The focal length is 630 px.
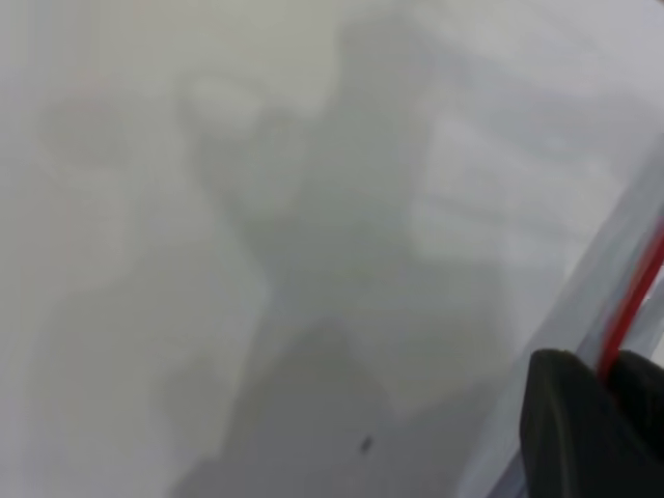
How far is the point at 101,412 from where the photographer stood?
8.91 inches

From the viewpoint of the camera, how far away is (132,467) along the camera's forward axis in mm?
226

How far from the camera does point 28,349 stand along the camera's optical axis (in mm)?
224

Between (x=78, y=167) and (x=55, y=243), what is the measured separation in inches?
1.32

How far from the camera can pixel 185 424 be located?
239mm

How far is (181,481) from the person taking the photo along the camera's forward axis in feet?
0.760

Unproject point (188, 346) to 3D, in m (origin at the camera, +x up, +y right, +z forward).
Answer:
(-0.035, -0.059, 0.249)

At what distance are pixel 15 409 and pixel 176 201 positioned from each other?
0.325 ft

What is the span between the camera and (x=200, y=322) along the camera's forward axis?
0.835 ft

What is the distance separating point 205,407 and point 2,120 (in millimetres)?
137

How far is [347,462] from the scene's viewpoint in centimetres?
26.2

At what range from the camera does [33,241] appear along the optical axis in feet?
0.784

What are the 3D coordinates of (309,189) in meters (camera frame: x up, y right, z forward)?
(0.031, -0.013, 0.287)

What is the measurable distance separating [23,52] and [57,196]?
6.6cm

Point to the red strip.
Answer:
[633, 301]
